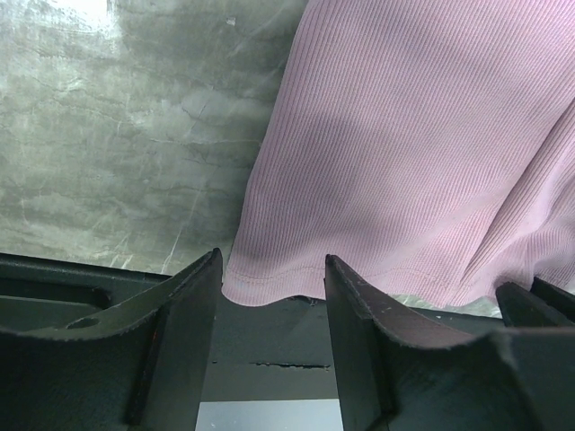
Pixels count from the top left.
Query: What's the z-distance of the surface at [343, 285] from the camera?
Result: The depth is 0.105 m.
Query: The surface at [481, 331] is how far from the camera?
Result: About 0.279 m.
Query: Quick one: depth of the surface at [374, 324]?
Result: It's 0.076 m away.
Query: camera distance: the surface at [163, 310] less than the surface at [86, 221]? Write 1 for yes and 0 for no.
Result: 1
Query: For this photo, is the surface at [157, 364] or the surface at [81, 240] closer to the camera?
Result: The surface at [157, 364] is nearer the lens.
